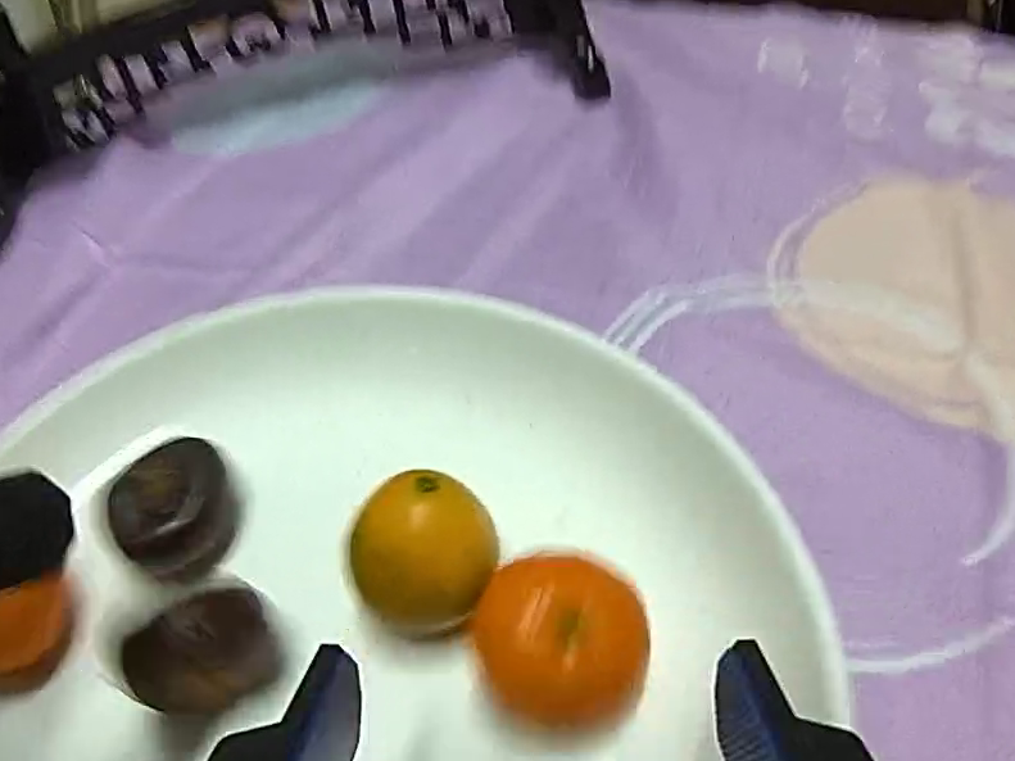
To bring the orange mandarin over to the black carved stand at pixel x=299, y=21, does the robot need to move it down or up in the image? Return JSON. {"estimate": "up"}
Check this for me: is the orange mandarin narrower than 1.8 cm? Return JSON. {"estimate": false}
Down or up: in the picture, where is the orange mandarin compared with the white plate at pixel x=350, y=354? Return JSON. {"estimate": "down"}
